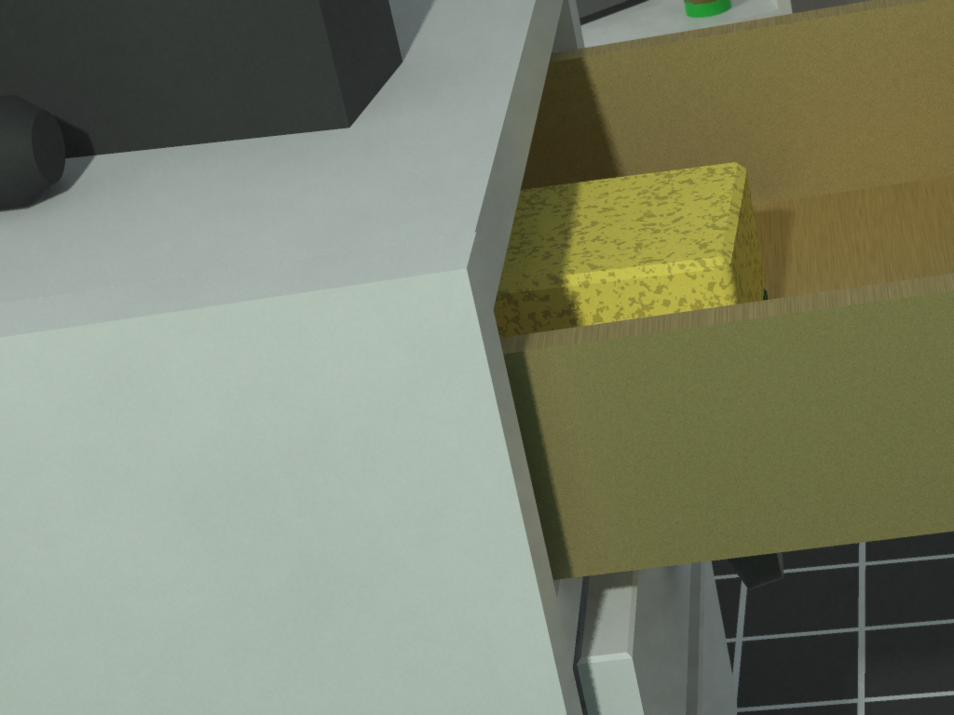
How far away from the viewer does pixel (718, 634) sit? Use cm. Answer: Maybe 68.8 cm.
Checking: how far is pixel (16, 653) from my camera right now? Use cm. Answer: It's 46.7 cm away.
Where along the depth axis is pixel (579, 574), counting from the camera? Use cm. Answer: 47.7 cm or so.
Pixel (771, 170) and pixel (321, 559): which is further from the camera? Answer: Pixel (771, 170) sits farther back.
